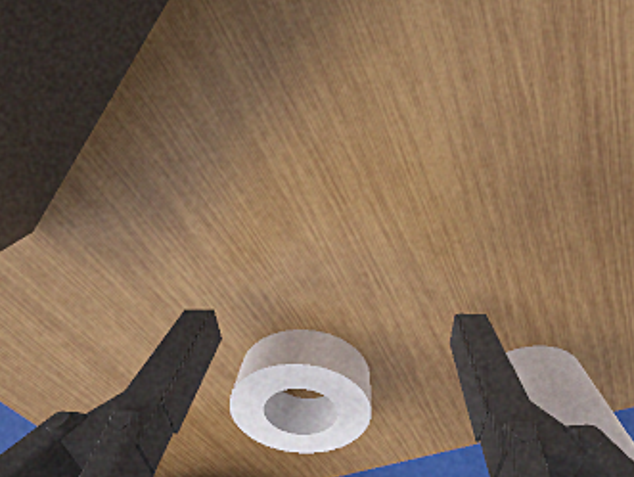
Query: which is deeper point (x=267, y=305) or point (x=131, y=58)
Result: point (x=267, y=305)
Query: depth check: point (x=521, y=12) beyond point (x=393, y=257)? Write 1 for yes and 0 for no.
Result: 0
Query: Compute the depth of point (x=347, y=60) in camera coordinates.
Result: 10.3 cm
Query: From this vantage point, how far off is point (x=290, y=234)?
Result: 13.3 cm
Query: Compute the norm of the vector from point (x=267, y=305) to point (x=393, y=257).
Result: 5.6 cm
